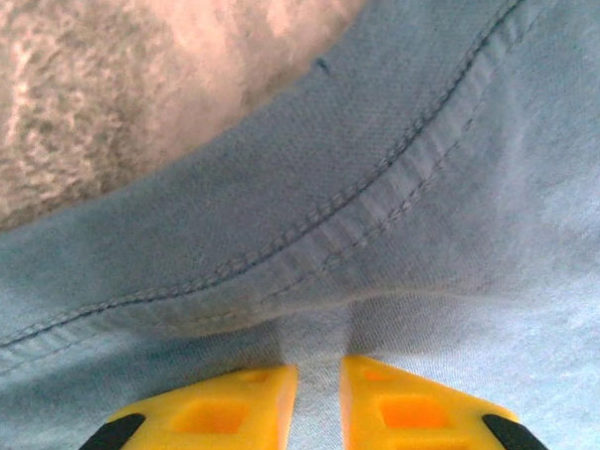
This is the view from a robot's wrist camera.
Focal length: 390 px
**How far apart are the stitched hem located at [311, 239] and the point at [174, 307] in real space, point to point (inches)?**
It comes to 1.2 in.

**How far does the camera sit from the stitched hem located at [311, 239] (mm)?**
Approximately 80 mm.

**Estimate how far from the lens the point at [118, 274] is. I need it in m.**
It's about 0.070 m away.

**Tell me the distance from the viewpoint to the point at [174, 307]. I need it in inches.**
Somewhere near 3.0 in.

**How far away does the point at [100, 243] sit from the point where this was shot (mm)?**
It's about 66 mm away.

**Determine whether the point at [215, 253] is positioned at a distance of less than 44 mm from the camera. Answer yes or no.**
no

